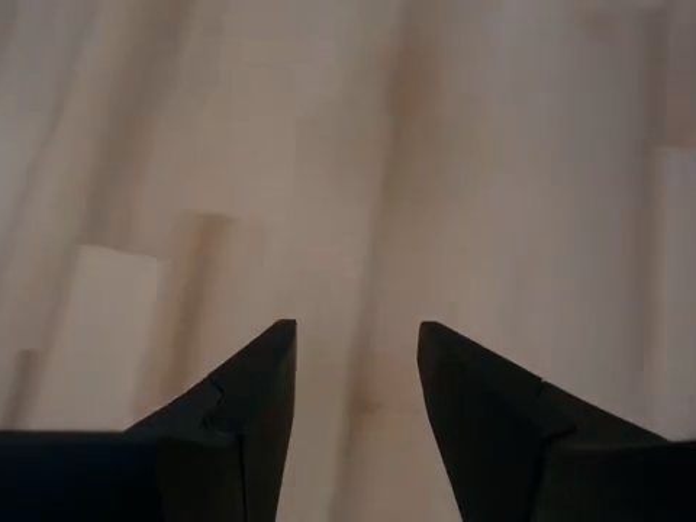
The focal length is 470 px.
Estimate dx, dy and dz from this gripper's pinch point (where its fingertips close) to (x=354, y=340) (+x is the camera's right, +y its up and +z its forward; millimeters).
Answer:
(-1, -16, 103)

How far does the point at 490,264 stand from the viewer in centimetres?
22.7

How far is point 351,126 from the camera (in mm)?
232

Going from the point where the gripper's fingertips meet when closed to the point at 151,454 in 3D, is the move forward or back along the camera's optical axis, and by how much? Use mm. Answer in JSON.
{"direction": "back", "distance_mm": 77}

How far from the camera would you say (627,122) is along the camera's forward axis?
24.9cm

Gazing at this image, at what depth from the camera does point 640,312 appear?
230 mm

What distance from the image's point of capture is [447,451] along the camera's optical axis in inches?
3.55

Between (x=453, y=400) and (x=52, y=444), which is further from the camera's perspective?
(x=453, y=400)

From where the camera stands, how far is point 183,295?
208mm

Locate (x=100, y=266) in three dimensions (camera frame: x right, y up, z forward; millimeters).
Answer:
(-112, -2, 206)

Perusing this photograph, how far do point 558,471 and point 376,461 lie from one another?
0.16 metres

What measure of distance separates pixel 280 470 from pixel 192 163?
0.17 metres

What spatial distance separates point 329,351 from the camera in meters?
0.21

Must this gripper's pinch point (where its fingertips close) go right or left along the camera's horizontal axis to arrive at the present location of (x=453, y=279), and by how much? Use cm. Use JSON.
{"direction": "right", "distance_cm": 4.5}

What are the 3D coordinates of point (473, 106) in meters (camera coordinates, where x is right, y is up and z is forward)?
(0.063, 0.078, 0.241)

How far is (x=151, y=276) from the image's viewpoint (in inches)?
8.19

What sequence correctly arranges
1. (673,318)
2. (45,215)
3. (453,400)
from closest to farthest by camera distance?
(453,400)
(45,215)
(673,318)

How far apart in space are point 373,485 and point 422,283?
0.301 feet

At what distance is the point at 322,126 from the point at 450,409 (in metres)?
0.17

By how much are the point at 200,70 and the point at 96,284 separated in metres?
0.12

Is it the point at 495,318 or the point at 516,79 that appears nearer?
the point at 495,318

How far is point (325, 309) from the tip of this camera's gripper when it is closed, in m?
0.10

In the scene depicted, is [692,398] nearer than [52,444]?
No

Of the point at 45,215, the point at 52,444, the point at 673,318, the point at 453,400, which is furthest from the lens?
the point at 673,318

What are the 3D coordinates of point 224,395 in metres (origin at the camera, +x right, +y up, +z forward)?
(-0.018, -0.020, 0.067)

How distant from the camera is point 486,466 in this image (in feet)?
0.24

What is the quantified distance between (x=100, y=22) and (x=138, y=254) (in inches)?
4.78
